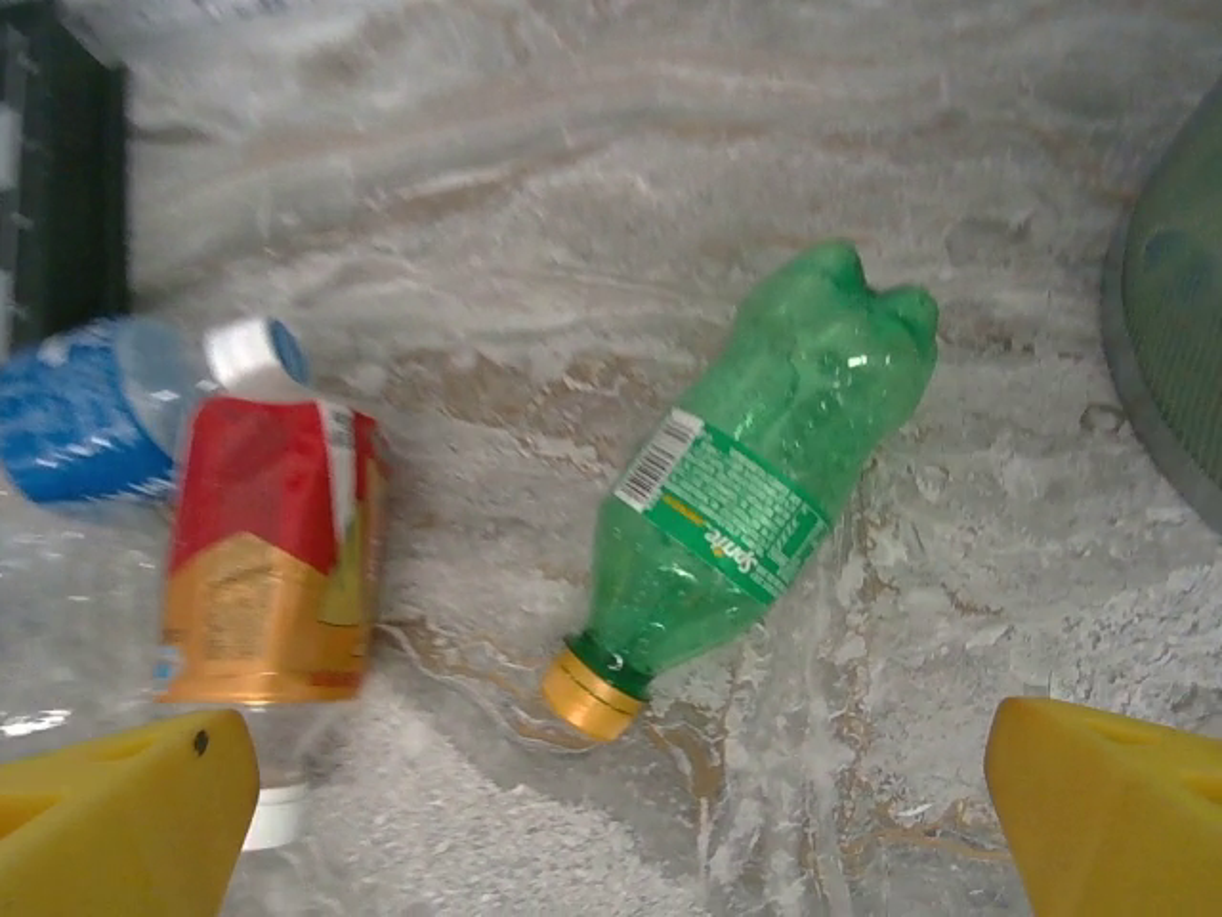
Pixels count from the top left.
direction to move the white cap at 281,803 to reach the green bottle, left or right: right
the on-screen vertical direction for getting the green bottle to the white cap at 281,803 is down
